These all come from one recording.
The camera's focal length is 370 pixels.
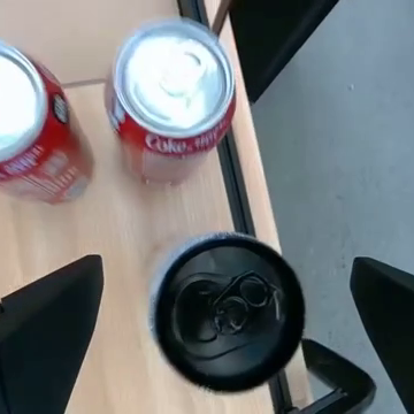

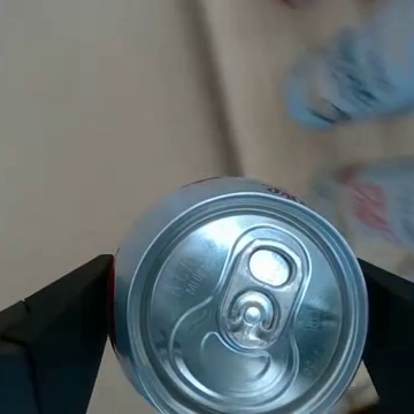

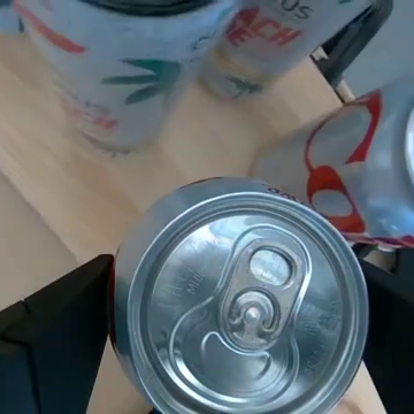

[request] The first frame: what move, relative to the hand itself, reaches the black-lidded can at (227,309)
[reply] Left: 0.0 cm / down: 1.7 cm / forward: 0.5 cm
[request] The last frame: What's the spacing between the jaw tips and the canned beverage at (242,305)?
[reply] 2.6 cm
